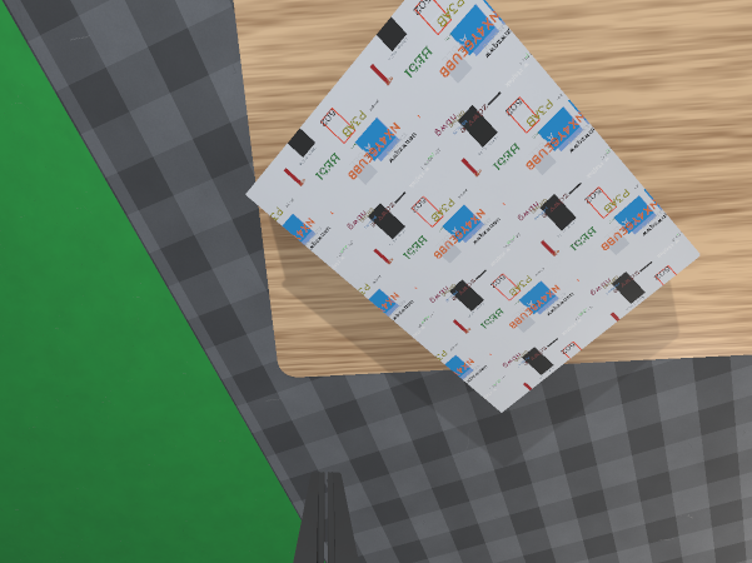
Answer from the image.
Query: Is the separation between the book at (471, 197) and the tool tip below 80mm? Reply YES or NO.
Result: NO
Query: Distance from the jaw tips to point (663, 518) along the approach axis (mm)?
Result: approximately 130mm
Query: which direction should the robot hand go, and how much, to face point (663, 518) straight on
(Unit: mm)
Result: right by 234mm, down by 162mm
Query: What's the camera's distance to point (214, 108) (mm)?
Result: approximately 233mm
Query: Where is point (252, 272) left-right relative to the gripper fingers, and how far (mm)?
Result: left by 40mm
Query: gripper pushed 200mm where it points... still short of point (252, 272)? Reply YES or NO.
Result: NO
